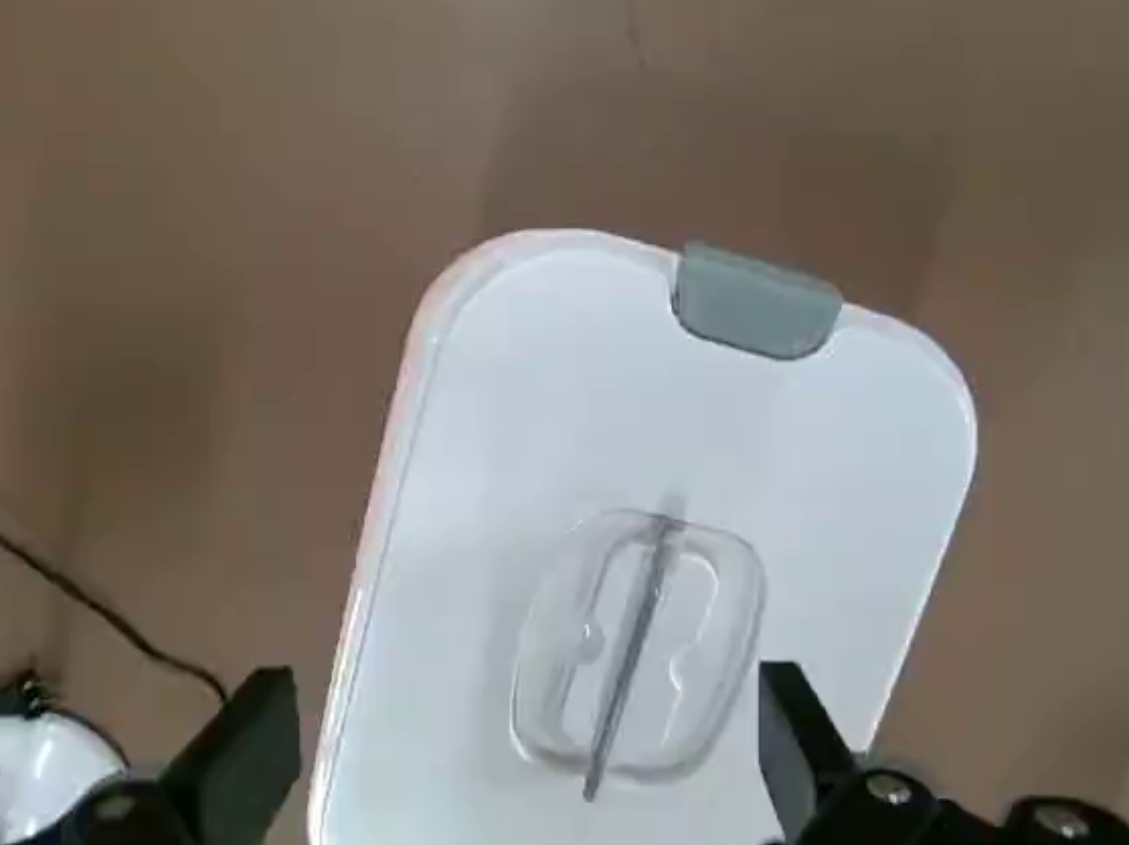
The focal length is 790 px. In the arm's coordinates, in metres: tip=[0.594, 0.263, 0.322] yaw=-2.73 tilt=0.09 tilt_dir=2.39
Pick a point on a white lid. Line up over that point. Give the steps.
White lid: pixel (555, 411)
Where the gripper would land: (542, 454)
Error right in the picture ≈ 0.005 m
Error up in the picture ≈ 0.017 m
Picture right, in the arm's axes = (cos(yaw), sin(yaw)) = (cos(-2.73), sin(-2.73)) = (-0.916, -0.400)
Picture up, in the arm's axes = (-sin(yaw), cos(yaw)) = (0.400, -0.916)
Move = error right · picture right + error up · picture up = 0.005 · (-0.916, -0.400) + 0.017 · (0.400, -0.916) = (0.002, -0.018) m
New position = tip + move = (0.594, 0.263) + (0.002, -0.018) = (0.596, 0.245) m
Length of the move = √(0.002² + (-0.018)²) = 0.018 m
Lined up before moving (within 0.02 m)? 0.018 < 0.02, so yes
